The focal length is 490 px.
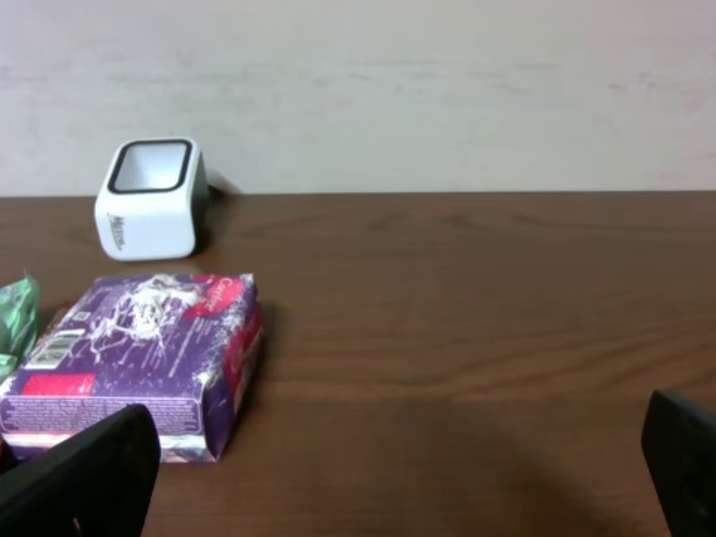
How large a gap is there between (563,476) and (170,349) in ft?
0.76

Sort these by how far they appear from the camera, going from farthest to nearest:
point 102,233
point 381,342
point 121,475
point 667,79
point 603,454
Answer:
point 667,79, point 102,233, point 381,342, point 603,454, point 121,475

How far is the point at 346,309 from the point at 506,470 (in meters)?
0.18

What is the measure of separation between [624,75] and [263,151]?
1.415 feet

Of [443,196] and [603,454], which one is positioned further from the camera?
[443,196]

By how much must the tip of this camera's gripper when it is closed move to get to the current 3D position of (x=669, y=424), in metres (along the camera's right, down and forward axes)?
(0.050, -0.006, -0.011)

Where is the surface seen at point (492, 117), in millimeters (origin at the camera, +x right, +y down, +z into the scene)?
(160, -179, 561)

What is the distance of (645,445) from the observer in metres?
0.09

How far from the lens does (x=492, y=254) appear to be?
0.48 meters

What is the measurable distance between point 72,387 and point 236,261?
0.23 metres

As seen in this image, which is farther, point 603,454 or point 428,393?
point 428,393

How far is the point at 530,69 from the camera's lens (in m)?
0.53

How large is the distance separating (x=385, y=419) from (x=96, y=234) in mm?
404

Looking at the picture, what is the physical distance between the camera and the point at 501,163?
0.59 meters

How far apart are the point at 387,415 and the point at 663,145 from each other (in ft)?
1.66

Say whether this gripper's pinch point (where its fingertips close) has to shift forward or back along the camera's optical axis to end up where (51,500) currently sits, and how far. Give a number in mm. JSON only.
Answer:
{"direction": "back", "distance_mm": 25}

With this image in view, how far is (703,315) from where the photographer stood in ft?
1.24

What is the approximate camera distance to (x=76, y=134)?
0.59 metres

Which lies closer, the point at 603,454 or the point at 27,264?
the point at 603,454

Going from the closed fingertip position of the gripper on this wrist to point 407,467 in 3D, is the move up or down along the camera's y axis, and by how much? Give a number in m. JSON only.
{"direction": "down", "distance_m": 0.079}

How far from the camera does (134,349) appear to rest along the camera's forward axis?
283mm

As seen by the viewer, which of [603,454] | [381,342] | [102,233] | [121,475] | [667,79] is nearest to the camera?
[121,475]

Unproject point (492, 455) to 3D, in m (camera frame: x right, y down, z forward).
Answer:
(0.079, 0.109, 0.277)

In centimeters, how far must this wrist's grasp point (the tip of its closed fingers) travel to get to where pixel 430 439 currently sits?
21.1

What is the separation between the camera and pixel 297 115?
0.57m

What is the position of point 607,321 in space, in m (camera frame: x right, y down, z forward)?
(0.202, 0.043, 0.378)

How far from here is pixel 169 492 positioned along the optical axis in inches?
10.63
